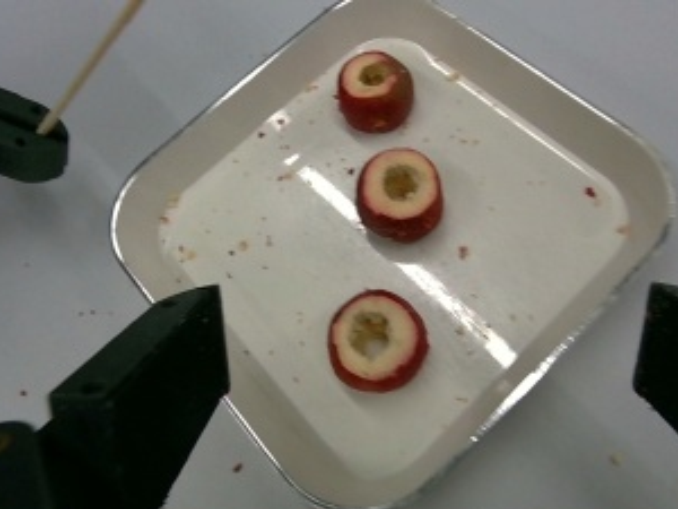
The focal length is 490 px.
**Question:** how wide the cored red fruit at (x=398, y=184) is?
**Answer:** 2.7 centimetres

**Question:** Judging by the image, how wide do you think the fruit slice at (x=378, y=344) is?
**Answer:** 2.8 centimetres

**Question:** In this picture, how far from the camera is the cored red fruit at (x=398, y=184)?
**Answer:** 16.4 centimetres

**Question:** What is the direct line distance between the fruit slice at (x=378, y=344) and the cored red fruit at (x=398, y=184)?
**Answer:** 5.4 centimetres

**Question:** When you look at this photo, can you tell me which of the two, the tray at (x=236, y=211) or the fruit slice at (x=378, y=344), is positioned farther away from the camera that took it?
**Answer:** the tray

